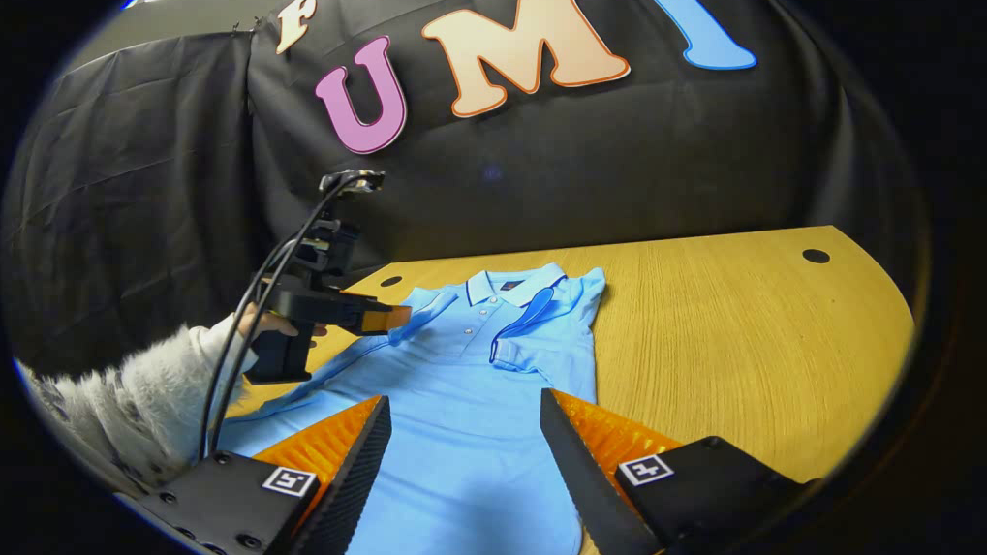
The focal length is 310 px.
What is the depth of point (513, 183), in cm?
60.6
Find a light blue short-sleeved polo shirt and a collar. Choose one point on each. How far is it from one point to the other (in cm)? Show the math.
Light blue short-sleeved polo shirt: pixel (480, 463), depth ≈ 20.1 cm
Collar: pixel (536, 279), depth ≈ 49.0 cm
Difference across the image ≈ 18.6 cm
Depth difference = 49.0 − 20.1 = 28.9 cm
Straight-line distance = √(difference across the image² + depth difference²) = √(18.6² + 28.9²) = 34.4 cm
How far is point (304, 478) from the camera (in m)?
0.06
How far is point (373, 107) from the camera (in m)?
0.64
